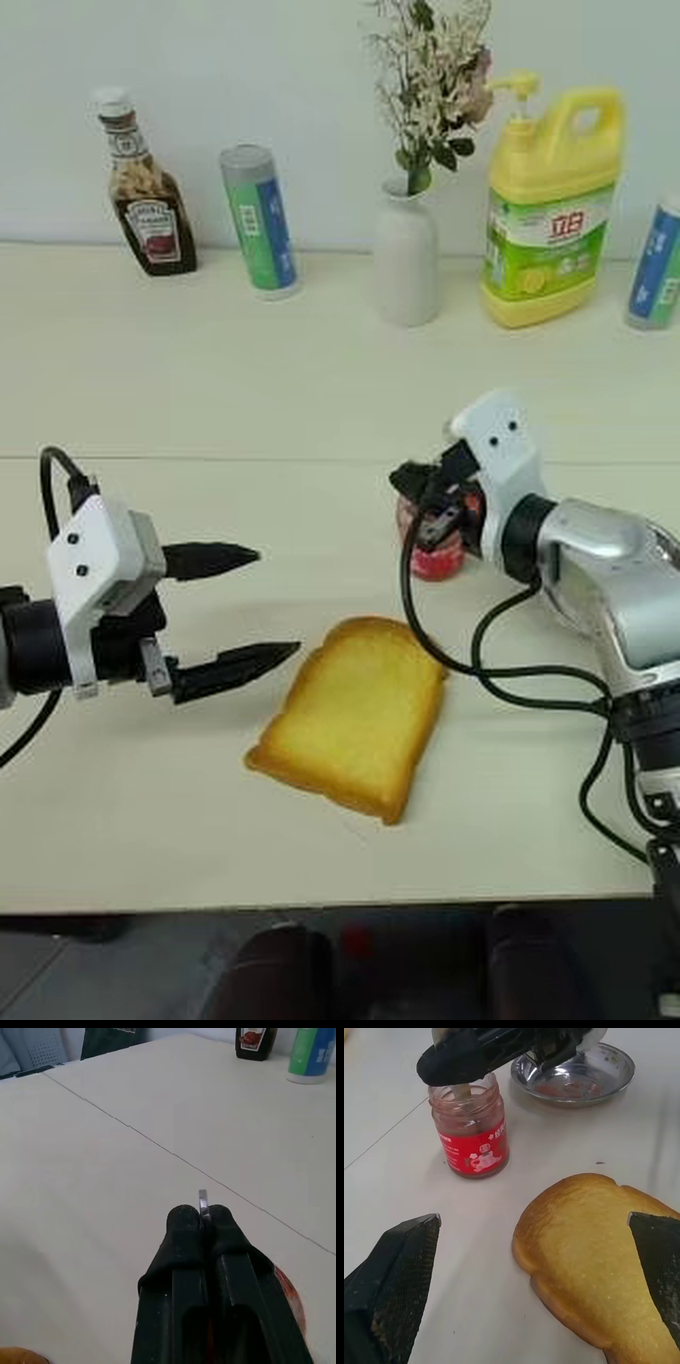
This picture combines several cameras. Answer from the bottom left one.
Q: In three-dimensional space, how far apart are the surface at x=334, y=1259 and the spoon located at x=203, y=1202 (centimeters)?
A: My estimate is 16 centimeters.
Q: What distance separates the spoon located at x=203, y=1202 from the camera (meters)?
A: Close to 0.10 meters.
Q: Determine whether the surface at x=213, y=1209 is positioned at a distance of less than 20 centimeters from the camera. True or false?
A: true
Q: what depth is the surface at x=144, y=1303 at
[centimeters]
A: Approximately 6 centimeters.
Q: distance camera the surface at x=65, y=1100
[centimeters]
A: It's roughly 46 centimeters from the lens.
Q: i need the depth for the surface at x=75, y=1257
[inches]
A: Its depth is about 9 inches.
